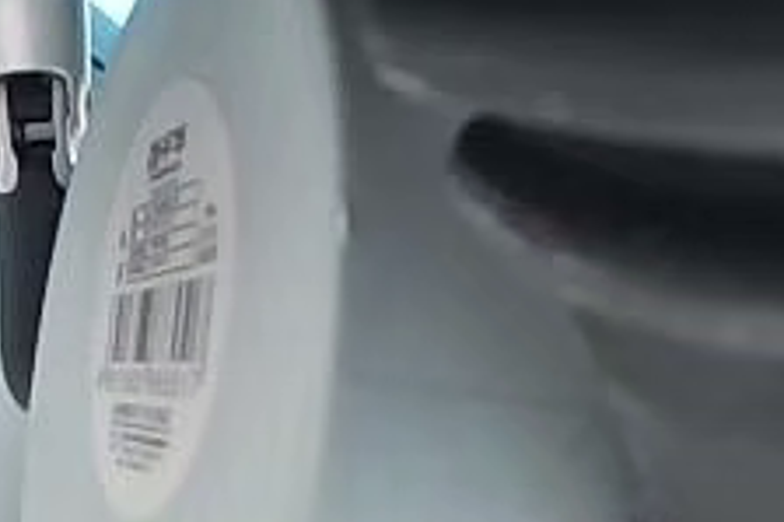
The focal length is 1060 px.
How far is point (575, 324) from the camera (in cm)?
6.5
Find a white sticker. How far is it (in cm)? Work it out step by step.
Pixel: (159, 334)
Edges: (135, 520), (192, 83)
Apparent size = √((192 - 135)² + (520 - 83)²) = 441 px
Actual size ≈ 3.9 cm
Depth = focal length × actual size / apparent size = 1060 × 3.9 / 441 = 9.4 cm
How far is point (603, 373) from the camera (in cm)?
6.4
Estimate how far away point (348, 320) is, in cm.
6.8
